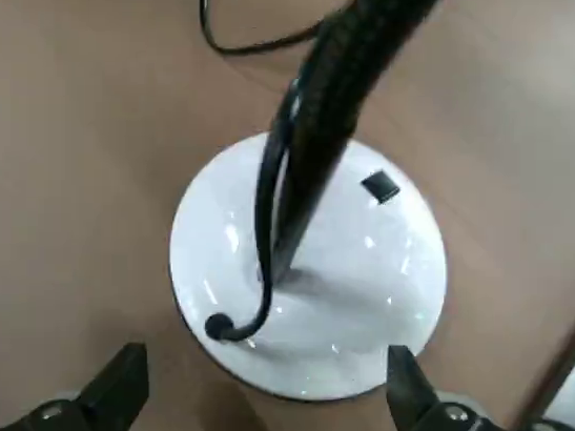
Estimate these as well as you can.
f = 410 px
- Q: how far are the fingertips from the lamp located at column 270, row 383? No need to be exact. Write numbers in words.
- Three centimetres
